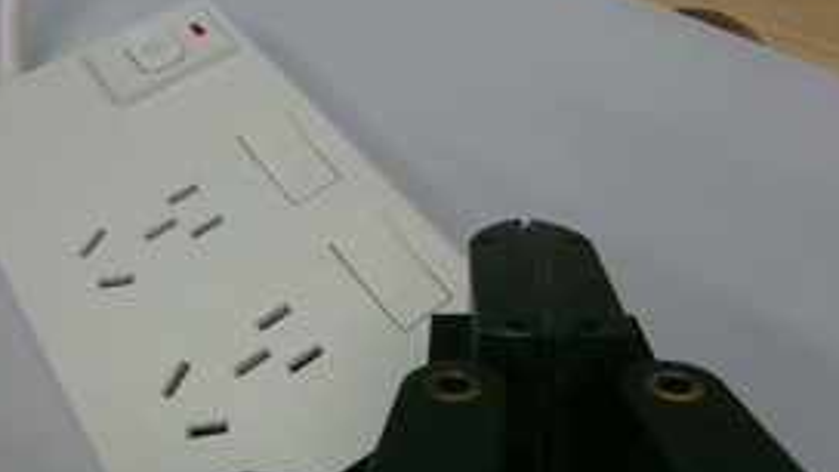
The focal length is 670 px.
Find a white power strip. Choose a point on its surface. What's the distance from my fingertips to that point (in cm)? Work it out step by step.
Where the fingertips would meet: at (520, 285), depth ≈ 11.2 cm
White power strip: at (229, 273), depth ≈ 15.2 cm
Ahead = object depth - fingertip depth = 15.2 - 11.2 = 4.0 cm
Right of the fingertips ≈ -6.3 cm
Down from the fingertips ≈ 0.0 cm
Straight-line distance = sqrt(ahead^2 + right^2 + down^2) = sqrt(4.0^2 + (-6.3)^2 + 0.0^2) = 7.5 cm
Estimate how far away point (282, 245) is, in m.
0.156
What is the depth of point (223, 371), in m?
0.139
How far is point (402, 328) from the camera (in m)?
0.144
